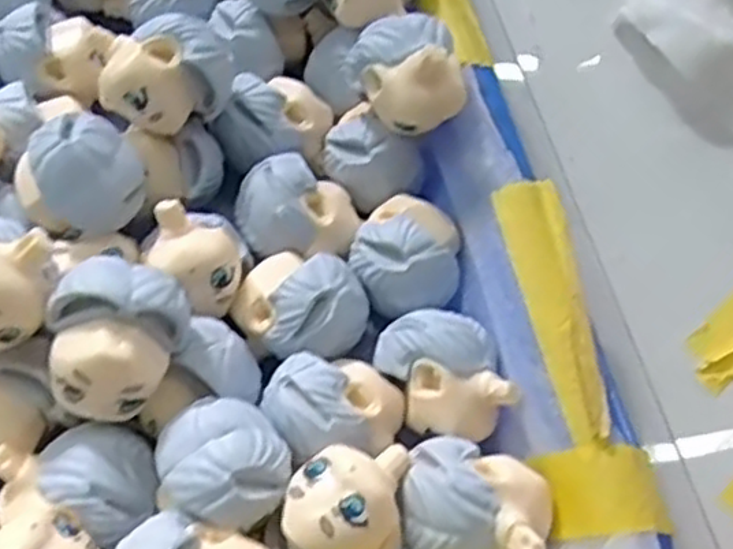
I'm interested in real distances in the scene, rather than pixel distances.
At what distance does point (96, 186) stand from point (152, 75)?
0.026m

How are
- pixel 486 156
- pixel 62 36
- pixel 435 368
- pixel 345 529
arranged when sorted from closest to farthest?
pixel 345 529, pixel 435 368, pixel 486 156, pixel 62 36

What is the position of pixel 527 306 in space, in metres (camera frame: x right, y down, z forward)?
(0.031, 0.006, 0.165)

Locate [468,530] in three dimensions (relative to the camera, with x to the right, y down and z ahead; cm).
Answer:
(1.7, 4.4, 14.5)

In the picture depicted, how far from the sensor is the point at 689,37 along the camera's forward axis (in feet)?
0.720

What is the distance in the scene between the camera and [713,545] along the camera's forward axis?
171 mm

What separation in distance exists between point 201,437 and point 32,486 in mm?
32

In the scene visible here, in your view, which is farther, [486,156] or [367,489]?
[486,156]

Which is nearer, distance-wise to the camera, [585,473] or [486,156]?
[585,473]

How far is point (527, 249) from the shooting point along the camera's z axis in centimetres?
17.1

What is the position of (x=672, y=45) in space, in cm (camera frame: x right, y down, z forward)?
(7.8, -5.8, 22.1)

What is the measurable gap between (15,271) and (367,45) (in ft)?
0.276

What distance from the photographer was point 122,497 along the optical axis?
14.7 centimetres

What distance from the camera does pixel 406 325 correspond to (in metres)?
0.167

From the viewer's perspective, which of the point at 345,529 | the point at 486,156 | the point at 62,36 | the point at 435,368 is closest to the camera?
the point at 345,529

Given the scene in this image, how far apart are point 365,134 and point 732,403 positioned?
0.100 meters

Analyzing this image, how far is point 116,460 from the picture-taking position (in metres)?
0.149

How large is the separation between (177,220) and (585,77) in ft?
0.414

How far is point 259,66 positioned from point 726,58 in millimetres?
116

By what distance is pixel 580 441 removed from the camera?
0.496 ft

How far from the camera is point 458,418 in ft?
0.527

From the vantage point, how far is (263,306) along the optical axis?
0.171m

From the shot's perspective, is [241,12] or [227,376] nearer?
[227,376]
